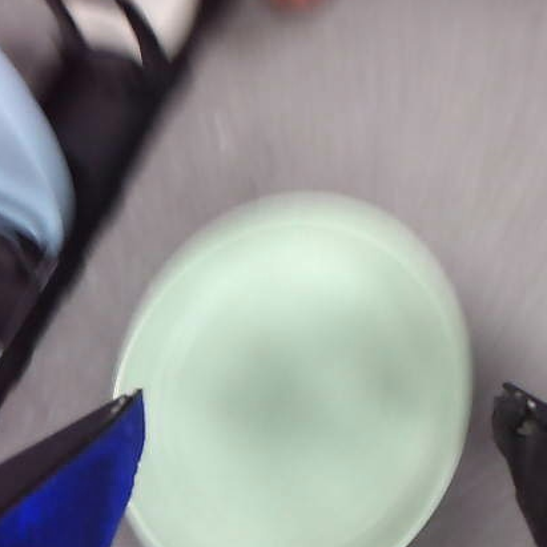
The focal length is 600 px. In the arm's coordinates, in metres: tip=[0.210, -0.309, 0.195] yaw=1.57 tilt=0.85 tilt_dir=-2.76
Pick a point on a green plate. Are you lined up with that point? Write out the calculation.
Green plate: at (296, 353)
Where the gripper would land if lowered vertically: (485, 494)
Offset right in the image ≈ -0.093 m
Offset up in the image ≈ 0.077 m
Image right, in the arm's axes = (cos(yaw), sin(yaw)) = (cos(1.57), sin(1.57)) = (0.001, 1.000)
Image up, in the arm's axes = (-sin(yaw), cos(yaw)) = (-1.000, 0.001)
Move = offset right × image right + offset up × image up = -0.093 × (0.001, 1.000) + 0.077 × (-1.000, 0.001) = (-0.077, -0.093) m
Target = tip + move = (0.210, -0.309) + (-0.077, -0.093) = (0.133, -0.402) m
Length of the move = √((-0.077)² + (-0.093)²) = 0.121 m
Lined up (within 0.02 m)? 0.121 ≥ 0.02, so no
